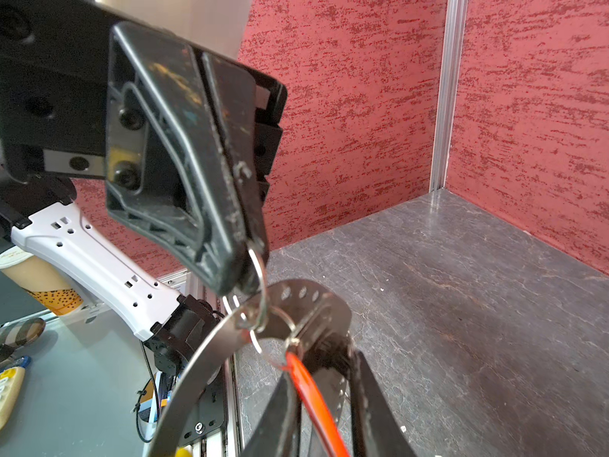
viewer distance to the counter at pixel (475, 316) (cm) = 45
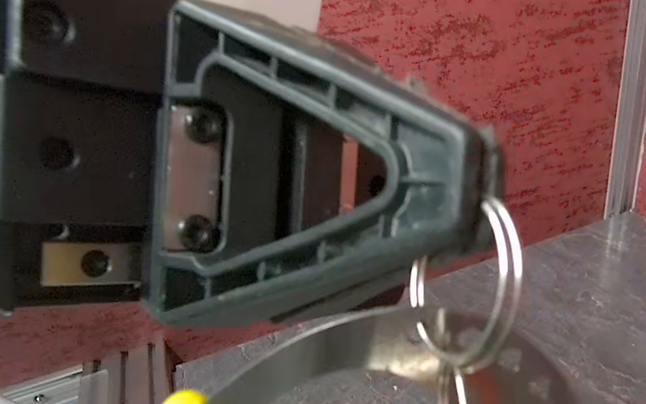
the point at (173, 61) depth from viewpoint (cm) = 12
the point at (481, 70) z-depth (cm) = 70
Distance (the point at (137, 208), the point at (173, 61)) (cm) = 3
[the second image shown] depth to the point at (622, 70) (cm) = 76
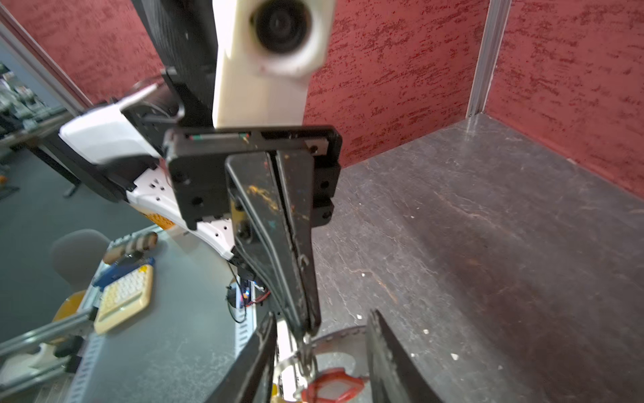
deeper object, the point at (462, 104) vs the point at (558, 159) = point at (462, 104)
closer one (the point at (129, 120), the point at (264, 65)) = point at (264, 65)
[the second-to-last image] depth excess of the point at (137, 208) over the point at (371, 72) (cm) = 4
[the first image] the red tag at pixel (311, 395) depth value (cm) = 7
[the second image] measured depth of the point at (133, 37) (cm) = 12
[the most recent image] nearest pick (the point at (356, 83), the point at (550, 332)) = point at (550, 332)
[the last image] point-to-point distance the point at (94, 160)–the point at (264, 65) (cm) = 37
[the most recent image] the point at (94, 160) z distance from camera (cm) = 32
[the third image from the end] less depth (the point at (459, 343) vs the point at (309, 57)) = point at (459, 343)
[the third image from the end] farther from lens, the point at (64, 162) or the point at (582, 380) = point at (582, 380)
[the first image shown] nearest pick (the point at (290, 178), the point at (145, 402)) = point at (145, 402)
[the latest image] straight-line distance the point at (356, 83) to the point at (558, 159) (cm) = 53
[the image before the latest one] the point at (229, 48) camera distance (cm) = 11
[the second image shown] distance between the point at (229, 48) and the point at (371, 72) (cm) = 3
